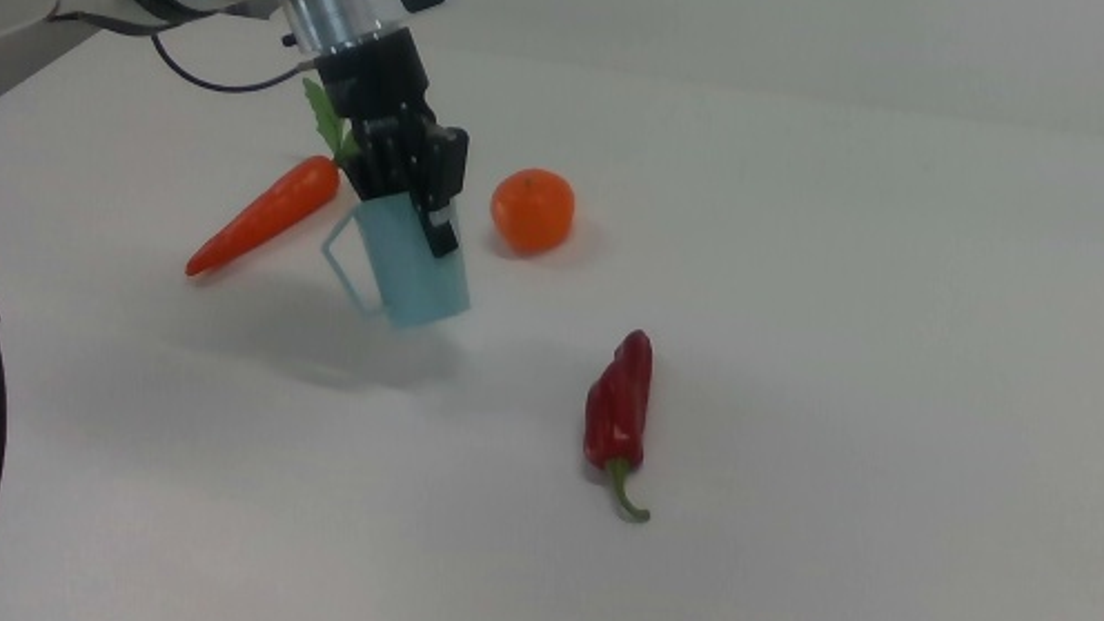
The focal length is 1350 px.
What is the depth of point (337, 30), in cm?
98.0
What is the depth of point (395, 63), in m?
1.002
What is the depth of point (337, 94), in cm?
100.4
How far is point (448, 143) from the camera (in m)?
0.999
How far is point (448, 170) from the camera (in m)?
1.011
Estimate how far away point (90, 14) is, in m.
0.905
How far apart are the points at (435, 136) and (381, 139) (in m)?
0.054
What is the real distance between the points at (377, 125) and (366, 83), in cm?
4.9
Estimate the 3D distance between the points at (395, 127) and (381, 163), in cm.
3.5
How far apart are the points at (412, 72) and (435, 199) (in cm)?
9.7
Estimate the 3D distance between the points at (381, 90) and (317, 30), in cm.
6.3
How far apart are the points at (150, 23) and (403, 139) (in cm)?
19.6
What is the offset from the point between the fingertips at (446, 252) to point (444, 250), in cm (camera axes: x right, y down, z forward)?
0.0, -0.3, -1.2
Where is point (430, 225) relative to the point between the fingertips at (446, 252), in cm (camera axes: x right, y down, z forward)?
-0.9, -2.2, -1.8
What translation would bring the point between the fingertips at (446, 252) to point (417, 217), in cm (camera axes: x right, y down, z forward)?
-2.0, -2.9, -1.3
